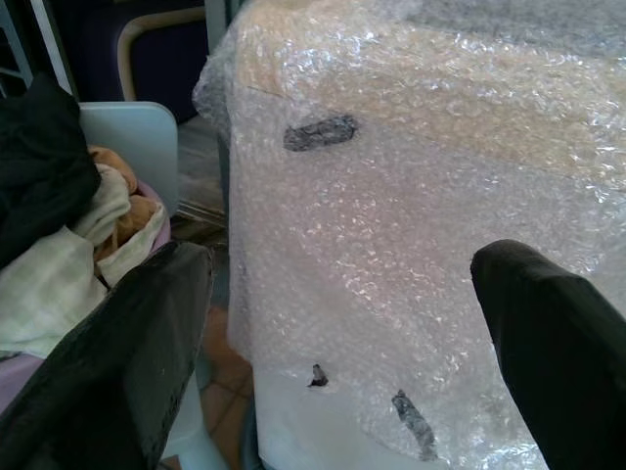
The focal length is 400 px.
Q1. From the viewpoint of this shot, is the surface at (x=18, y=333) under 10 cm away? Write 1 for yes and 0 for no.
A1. 0

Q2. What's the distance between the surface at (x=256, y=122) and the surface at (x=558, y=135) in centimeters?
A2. Best guess: 18.3 cm.

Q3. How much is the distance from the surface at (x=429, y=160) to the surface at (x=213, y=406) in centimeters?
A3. Around 82.3 cm.

